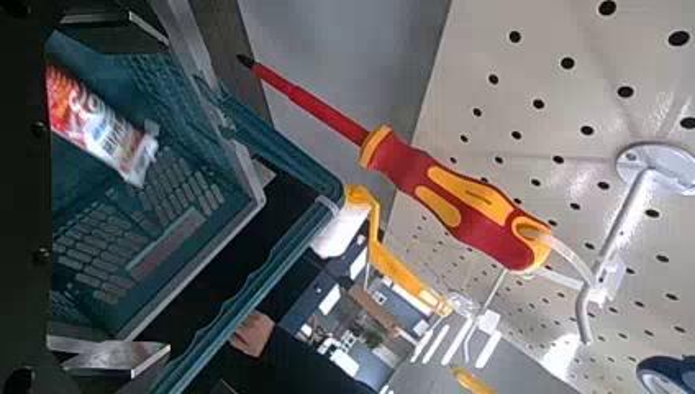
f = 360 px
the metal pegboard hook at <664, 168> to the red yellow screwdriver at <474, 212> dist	10.5 cm
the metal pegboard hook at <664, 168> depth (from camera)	17.6 cm
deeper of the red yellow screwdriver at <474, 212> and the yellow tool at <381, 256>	The yellow tool
